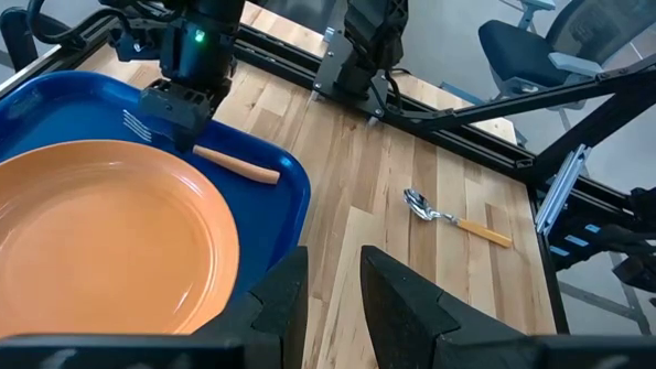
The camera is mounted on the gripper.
In image coordinates, is the end effector's position left of the plate at (96,246)?

no

Without moving the tan handle at (262,175), would the gripper need to be moved left to get in line with it?

yes

quick one: in the image, would the plate at (96,246) go down or up to get to the tan handle at (262,175)?

up

Would moving the gripper ahead by 22 cm carry its fingertips past the tan handle at (262,175)?

no

